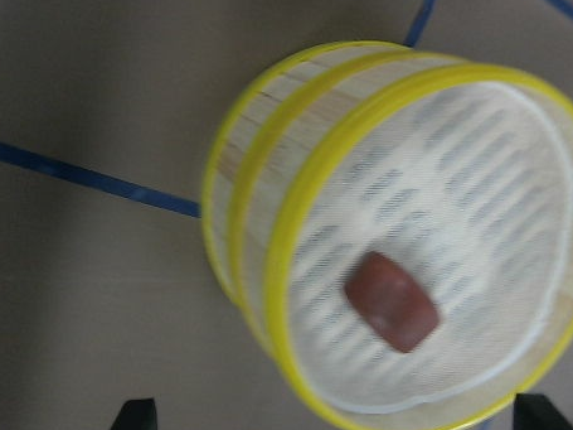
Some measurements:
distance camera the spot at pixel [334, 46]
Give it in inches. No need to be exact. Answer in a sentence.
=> The distance from the camera to the spot at pixel [334, 46] is 14 inches.
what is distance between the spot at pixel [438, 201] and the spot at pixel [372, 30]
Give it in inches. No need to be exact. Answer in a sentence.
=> A string stretched from the spot at pixel [438, 201] to the spot at pixel [372, 30] would measure 5 inches.
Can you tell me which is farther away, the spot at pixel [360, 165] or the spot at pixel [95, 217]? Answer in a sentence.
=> Of the spot at pixel [360, 165] and the spot at pixel [95, 217], the one sitting further away is the spot at pixel [95, 217].
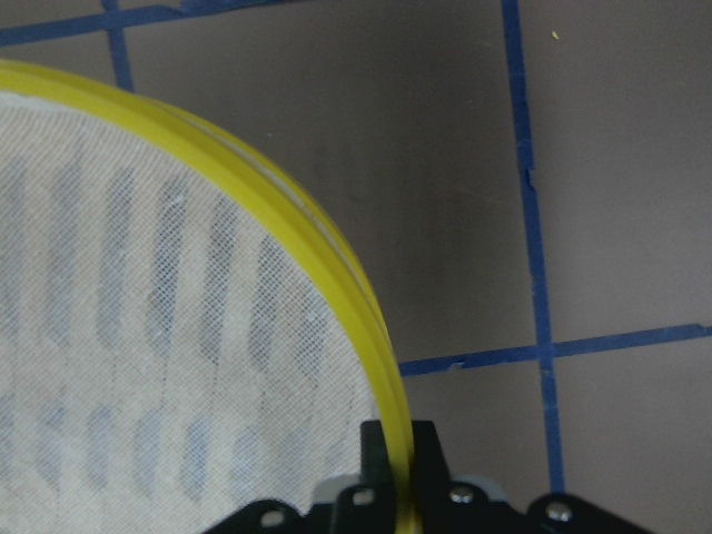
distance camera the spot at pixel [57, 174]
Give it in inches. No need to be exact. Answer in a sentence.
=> The distance from the camera to the spot at pixel [57, 174] is 6 inches.
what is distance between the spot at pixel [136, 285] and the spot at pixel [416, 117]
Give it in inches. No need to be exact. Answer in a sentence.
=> A string stretched from the spot at pixel [136, 285] to the spot at pixel [416, 117] would measure 8 inches.
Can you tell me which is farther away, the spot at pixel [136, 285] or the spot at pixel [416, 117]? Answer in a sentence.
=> Of the spot at pixel [136, 285] and the spot at pixel [416, 117], the one sitting further away is the spot at pixel [416, 117].
